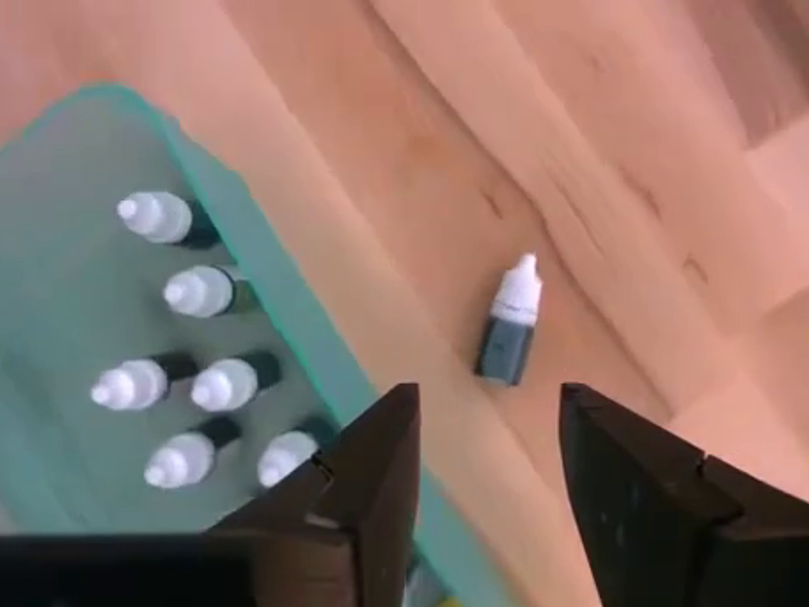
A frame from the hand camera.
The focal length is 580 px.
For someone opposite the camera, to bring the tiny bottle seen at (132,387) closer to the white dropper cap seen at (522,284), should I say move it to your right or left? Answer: Left
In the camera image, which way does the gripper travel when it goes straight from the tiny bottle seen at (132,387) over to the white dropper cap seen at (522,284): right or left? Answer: Right
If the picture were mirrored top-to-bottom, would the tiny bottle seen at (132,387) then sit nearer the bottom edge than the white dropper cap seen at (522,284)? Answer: No
